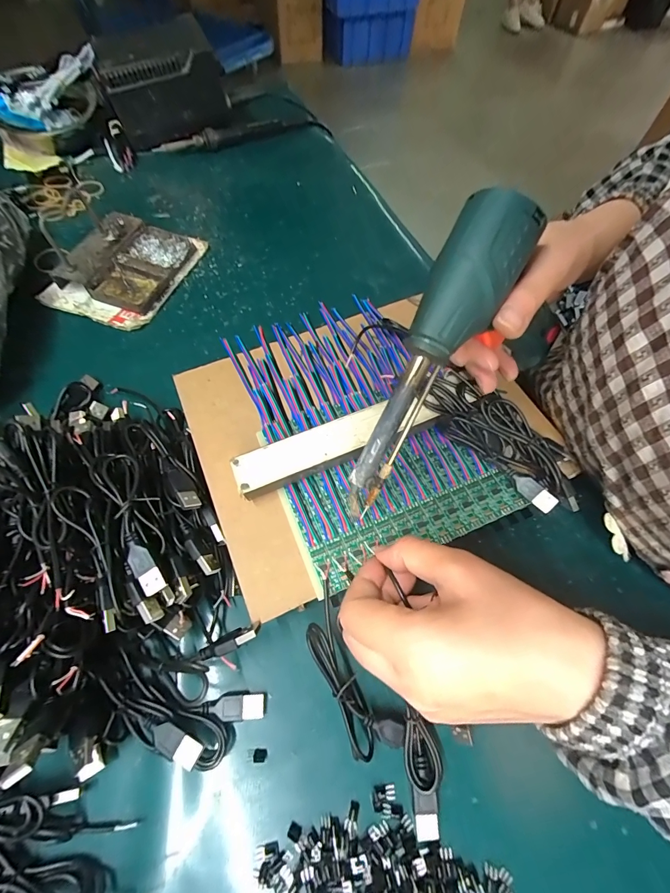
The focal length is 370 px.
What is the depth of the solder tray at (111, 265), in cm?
39.8
